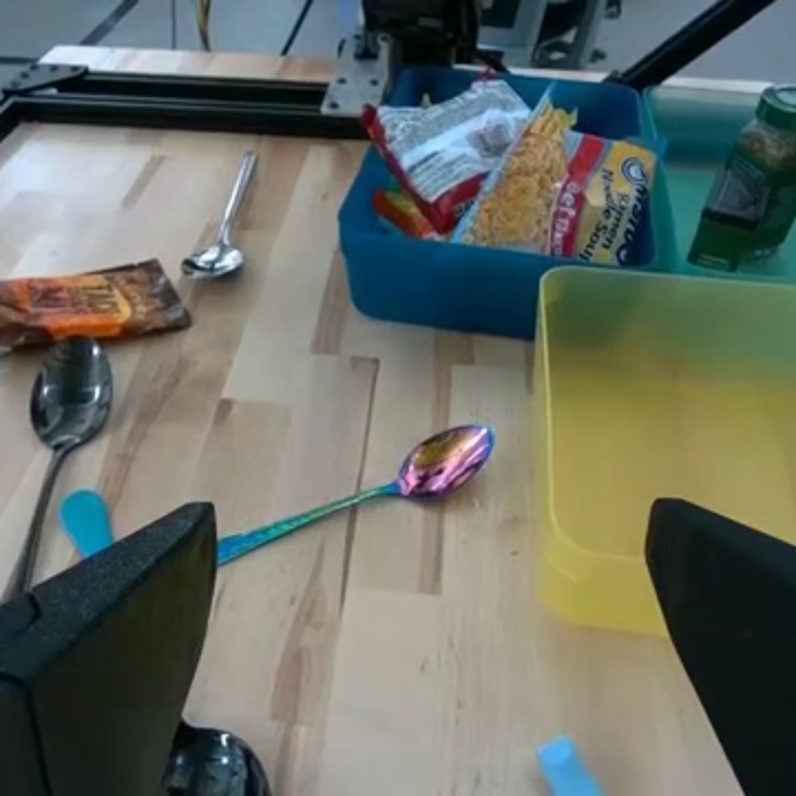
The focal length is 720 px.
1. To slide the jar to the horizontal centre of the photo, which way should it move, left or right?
left
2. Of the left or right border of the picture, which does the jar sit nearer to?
right
